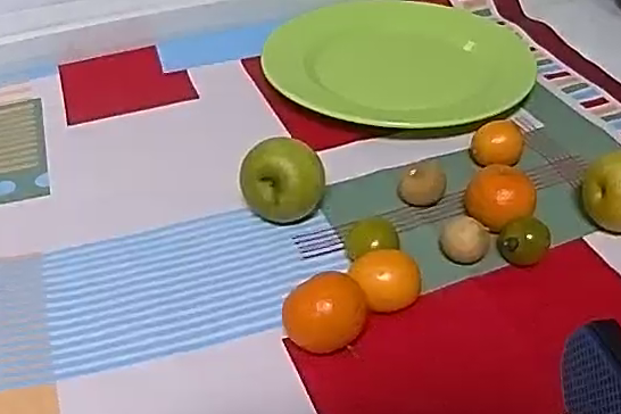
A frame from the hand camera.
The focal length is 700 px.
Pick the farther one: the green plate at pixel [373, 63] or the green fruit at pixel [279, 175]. The green plate
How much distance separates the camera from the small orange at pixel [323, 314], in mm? About 309 millimetres
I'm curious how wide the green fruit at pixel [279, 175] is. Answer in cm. About 4.9 centimetres
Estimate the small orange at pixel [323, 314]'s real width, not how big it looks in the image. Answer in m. About 0.040 metres
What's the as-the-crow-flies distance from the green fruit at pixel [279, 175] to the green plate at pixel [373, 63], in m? About 0.212 metres
